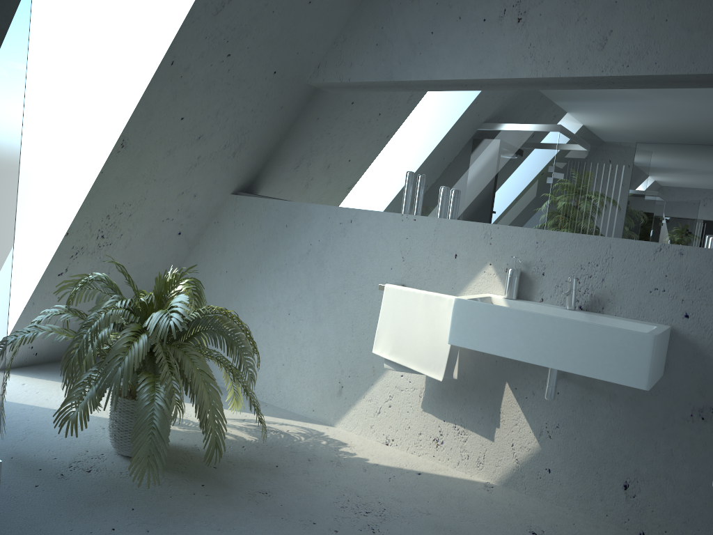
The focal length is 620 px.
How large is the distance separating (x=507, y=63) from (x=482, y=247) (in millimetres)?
873

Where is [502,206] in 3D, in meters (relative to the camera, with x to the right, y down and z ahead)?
(0.72, -0.30, 3.05)

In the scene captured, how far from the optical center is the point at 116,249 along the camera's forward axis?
11.9ft

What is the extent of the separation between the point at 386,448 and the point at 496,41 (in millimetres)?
2106

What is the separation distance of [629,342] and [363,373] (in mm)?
1495

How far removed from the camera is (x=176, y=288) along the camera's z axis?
116 inches

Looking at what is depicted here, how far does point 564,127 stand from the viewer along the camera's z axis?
9.45 feet

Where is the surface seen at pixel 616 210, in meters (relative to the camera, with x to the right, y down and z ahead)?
(1.16, -0.25, 2.76)

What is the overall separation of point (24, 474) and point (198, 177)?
1.81 m

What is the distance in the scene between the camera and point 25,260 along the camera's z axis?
3.50 metres

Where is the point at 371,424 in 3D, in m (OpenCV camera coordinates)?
(0.08, 0.85, 3.33)

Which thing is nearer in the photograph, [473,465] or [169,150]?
[473,465]

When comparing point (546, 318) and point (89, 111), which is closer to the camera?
point (546, 318)

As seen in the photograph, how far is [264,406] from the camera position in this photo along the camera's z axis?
367 centimetres

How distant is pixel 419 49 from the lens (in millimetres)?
3163

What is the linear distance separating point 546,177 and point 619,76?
53 cm

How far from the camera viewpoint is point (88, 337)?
2.39 metres

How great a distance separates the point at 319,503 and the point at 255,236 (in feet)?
5.80

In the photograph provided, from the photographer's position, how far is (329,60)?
3.48 metres

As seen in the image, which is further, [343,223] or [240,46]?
[343,223]

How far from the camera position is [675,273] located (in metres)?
2.52

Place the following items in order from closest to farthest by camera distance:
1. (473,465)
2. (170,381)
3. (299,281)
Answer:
1. (170,381)
2. (473,465)
3. (299,281)

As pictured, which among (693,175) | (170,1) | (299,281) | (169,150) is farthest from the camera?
(299,281)
